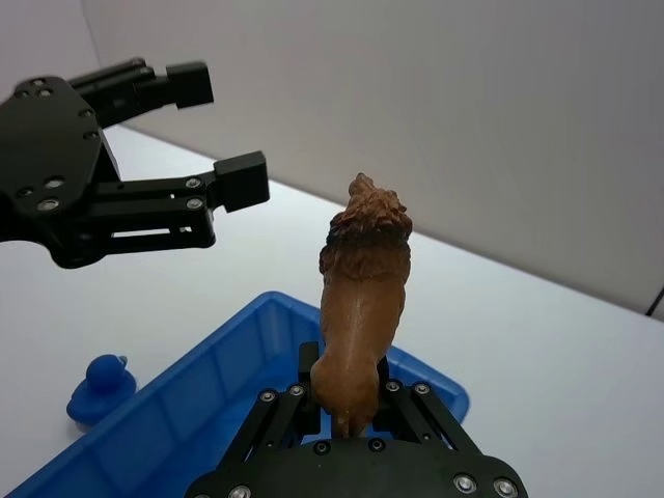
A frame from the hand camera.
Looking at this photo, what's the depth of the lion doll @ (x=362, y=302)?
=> 14.9 centimetres
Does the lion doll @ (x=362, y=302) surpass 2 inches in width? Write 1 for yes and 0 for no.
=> 0
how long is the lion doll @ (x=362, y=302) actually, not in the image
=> 9.1 centimetres
